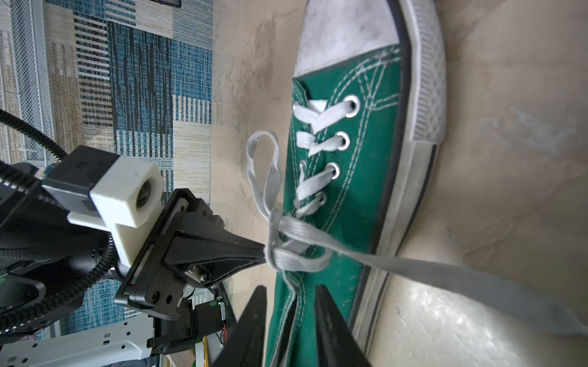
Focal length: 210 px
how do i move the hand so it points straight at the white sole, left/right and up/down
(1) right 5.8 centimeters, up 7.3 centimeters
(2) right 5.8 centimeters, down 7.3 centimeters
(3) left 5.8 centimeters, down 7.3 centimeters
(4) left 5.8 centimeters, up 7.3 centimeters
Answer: 1
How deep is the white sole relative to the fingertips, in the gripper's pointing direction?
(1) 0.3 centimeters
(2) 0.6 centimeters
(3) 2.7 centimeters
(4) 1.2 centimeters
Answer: 3
